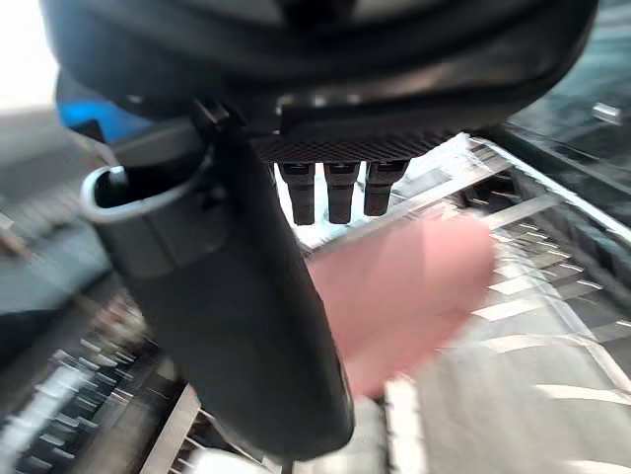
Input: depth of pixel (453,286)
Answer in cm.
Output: 13.4
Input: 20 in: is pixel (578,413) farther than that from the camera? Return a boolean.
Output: false
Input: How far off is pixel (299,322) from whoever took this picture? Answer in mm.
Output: 60
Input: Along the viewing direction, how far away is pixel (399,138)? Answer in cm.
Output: 6.3
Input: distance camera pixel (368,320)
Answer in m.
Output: 0.129
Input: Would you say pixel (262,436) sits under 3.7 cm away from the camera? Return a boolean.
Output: false
